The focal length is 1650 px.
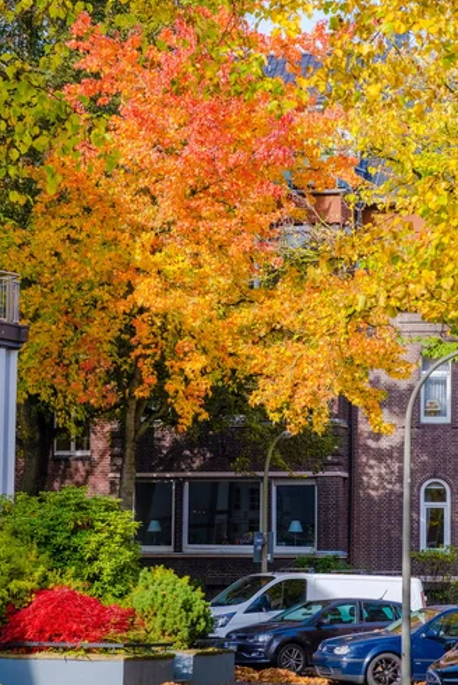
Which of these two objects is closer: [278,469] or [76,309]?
[76,309]

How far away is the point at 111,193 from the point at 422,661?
491 inches

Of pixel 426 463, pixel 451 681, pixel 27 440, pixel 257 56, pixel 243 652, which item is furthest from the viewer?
pixel 426 463

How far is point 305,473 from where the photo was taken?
48.8m

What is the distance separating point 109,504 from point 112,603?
81.5 inches

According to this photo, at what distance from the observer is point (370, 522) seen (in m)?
49.2

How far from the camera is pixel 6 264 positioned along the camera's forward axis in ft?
118

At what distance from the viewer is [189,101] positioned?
3424cm

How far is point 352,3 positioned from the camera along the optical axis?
623 inches

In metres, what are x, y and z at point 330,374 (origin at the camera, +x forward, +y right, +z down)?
(29.82, 1.83, 0.58)

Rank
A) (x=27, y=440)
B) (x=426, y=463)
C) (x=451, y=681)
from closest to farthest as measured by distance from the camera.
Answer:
(x=451, y=681) → (x=27, y=440) → (x=426, y=463)

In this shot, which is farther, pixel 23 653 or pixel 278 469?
pixel 278 469

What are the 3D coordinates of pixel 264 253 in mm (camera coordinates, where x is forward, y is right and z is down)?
(33829, 730, -1832)

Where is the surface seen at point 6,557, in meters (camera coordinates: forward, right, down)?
(24.29, -3.28, 3.17)

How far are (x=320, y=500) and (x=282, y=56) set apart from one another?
688 inches

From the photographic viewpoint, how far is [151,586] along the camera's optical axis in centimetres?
2513

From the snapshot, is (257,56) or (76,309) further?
(76,309)

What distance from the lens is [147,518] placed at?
2006 inches

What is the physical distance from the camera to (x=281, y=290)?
109 ft

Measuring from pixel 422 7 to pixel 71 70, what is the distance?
24.3 metres

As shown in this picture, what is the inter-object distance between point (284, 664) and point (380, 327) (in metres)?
6.92

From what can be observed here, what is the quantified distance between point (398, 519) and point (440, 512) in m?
1.28

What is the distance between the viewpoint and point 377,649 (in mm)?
28333
